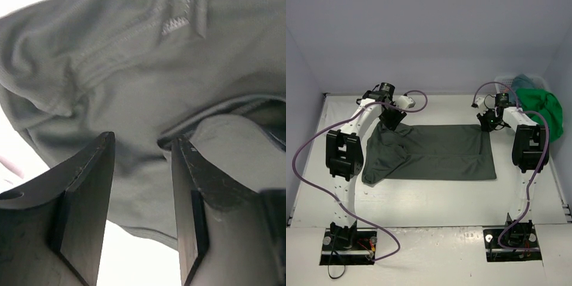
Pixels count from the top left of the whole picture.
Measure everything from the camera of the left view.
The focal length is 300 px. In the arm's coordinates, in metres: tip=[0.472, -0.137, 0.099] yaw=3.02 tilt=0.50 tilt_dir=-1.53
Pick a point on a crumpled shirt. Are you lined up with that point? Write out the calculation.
Crumpled shirt: at (256, 7)
Where the gripper would land: (155, 88)
Offset right in the image: about 0.064 m
Offset up in the image: about 0.058 m
Image right, in the arm's axes = (cos(yaw), sin(yaw)) = (cos(3.02), sin(3.02)) = (-0.993, 0.121)
Image up, in the arm's axes = (-sin(yaw), cos(yaw)) = (-0.121, -0.993)
Move = offset right * image right + offset up * image up = 0.064 * (-0.993, 0.121) + 0.058 * (-0.121, -0.993) = (-0.071, -0.050) m
Target = tip + move = (0.472, -0.137) + (-0.071, -0.050) = (0.401, -0.187) m
Length of the move = sqrt((-0.071)^2 + (-0.050)^2) = 0.087 m
Lined up (within 0.02 m)? 0.087 >= 0.02, so no
